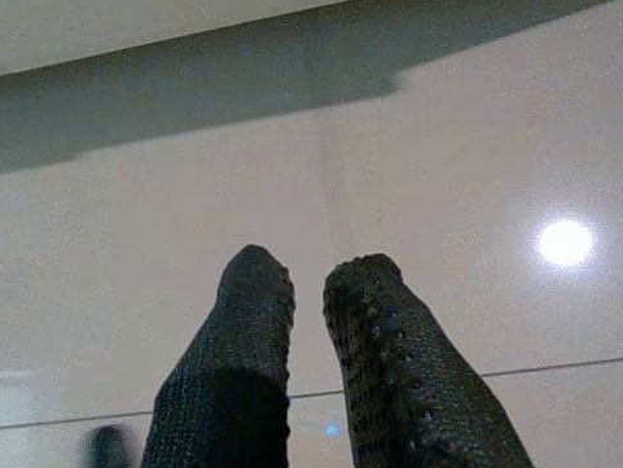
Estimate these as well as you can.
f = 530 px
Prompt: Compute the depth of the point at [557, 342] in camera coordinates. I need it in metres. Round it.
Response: Approximately 0.63 m.

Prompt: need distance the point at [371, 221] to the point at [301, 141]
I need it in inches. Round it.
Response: Approximately 6 in.

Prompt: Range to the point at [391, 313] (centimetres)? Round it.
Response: Approximately 7 cm.

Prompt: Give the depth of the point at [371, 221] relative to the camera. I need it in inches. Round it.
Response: Approximately 27 in.

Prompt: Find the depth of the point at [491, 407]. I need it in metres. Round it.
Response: Approximately 0.07 m.

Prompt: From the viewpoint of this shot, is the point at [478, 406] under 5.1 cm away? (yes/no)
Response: No.

